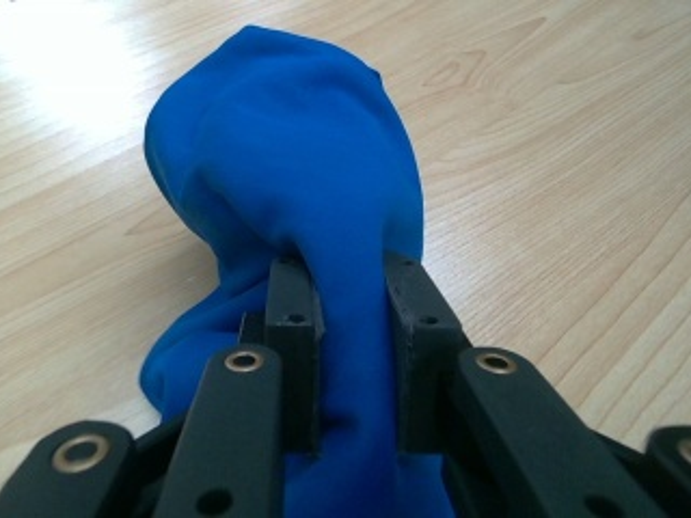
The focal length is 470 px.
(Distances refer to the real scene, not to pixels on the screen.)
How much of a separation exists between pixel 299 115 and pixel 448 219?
5.33 inches

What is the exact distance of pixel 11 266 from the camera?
18.9 cm

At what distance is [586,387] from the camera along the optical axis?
19.9 centimetres

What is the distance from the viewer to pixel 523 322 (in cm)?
21.1

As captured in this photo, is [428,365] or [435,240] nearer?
[428,365]

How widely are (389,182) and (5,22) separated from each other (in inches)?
11.78

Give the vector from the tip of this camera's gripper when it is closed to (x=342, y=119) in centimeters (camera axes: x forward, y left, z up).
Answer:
(0.8, 0.0, 4.4)

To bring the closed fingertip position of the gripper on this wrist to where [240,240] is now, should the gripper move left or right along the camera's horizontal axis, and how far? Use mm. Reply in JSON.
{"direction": "left", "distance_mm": 27}

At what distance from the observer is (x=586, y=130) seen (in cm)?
28.7

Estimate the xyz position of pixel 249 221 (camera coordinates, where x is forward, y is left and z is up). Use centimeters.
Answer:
(10.4, 2.2, 0.8)

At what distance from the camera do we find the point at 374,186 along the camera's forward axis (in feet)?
0.358

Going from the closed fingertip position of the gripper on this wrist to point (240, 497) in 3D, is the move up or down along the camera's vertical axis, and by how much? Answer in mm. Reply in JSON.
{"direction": "down", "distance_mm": 17}

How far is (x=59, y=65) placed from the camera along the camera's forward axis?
0.257m

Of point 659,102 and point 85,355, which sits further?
point 659,102

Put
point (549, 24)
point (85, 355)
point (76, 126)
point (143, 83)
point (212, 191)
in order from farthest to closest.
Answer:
point (549, 24) → point (143, 83) → point (76, 126) → point (85, 355) → point (212, 191)

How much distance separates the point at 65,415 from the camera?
0.162 metres

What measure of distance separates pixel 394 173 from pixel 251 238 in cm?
4.0

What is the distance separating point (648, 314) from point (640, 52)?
0.211 metres

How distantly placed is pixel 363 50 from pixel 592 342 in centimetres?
21.3

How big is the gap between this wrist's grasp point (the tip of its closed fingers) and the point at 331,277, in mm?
22

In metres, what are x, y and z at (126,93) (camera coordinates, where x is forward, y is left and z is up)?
(0.253, 0.123, 0.093)

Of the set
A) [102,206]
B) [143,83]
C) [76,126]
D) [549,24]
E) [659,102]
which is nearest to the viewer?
[102,206]

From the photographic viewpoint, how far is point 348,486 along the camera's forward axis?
8.1cm

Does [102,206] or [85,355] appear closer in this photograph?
[85,355]

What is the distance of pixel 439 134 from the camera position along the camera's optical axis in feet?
0.878

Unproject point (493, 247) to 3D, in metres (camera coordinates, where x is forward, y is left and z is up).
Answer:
(0.231, -0.070, 0.006)

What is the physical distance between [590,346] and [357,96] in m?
0.152
